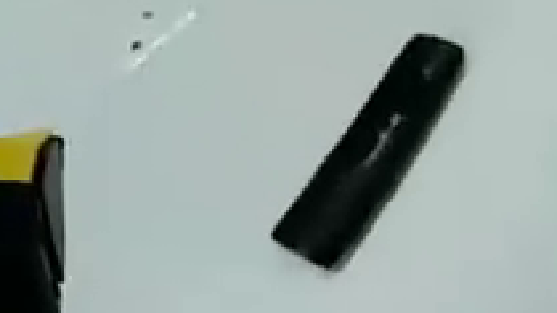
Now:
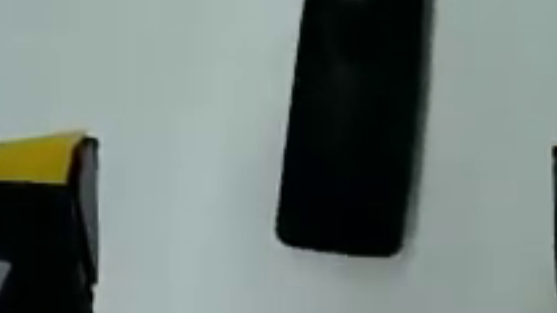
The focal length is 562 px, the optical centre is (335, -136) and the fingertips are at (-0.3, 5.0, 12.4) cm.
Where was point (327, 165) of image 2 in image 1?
[320, 211]
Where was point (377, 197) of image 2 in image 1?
[337, 238]
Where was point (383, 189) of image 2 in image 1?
[342, 235]
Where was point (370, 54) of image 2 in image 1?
[374, 167]
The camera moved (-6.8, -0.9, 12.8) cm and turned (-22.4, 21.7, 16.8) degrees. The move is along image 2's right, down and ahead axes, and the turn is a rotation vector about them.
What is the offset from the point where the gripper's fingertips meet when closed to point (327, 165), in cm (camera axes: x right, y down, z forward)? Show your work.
Match in image 1: (320, 211)
Lens distortion: too large to triangulate
Estimated depth: about 14.9 cm
Right of the camera: about -0.2 cm
Down from the camera: about 8.9 cm
Offset = (right, down, depth) - fingertips = (-0.2, 8.9, 14.9) - (-0.3, 5.0, 12.4) = (0.1, 3.9, 2.5) cm
Between the fingers? no
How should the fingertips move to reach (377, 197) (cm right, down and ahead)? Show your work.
Match in image 1: (337, 238)
Lens distortion: too large to triangulate
Estimated depth: about 14.2 cm
Right of the camera: about 1.2 cm
Down from the camera: about 9.6 cm
Offset = (right, down, depth) - fingertips = (1.2, 9.6, 14.2) - (-0.3, 5.0, 12.4) = (1.5, 4.6, 1.8) cm
Between the fingers? no
